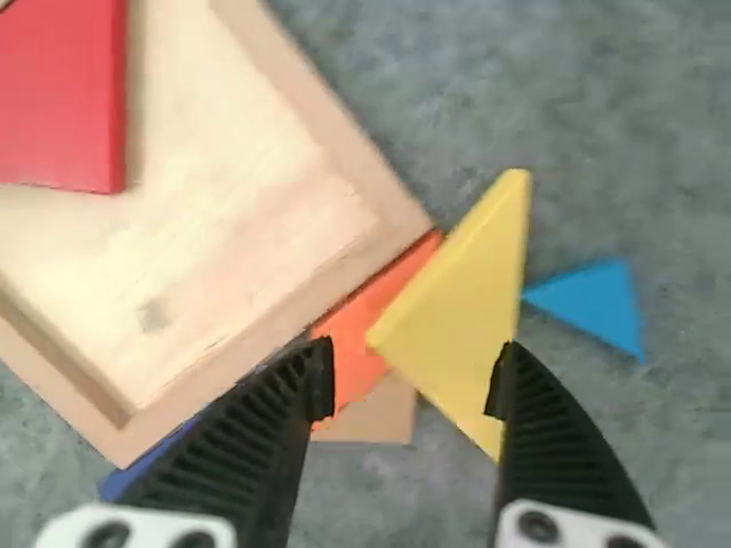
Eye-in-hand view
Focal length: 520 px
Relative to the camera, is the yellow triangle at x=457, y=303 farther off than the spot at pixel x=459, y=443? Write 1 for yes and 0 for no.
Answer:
0
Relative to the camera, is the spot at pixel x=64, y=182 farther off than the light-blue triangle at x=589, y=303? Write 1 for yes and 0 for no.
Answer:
0
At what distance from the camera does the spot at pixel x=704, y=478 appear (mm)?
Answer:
192
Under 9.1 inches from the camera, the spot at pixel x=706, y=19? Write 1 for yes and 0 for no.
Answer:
1
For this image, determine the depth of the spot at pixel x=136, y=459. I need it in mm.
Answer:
163
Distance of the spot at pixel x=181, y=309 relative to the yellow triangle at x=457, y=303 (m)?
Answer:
0.084
